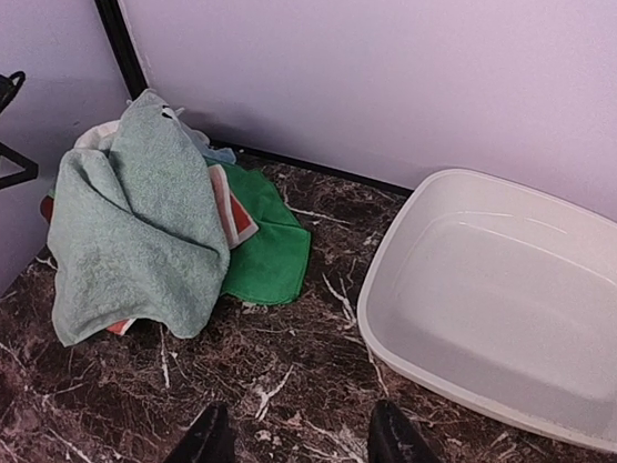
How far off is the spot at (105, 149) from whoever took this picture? Its depth is about 375 millimetres.
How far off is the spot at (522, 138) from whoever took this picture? Its depth is about 415 millimetres.
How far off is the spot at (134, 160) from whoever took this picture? Its depth is about 359 millimetres.
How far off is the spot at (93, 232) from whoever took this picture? Its depth is about 337 millimetres.
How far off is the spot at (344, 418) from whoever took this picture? Its depth is about 352 millimetres.
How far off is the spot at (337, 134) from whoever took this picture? Its depth is about 563 millimetres.
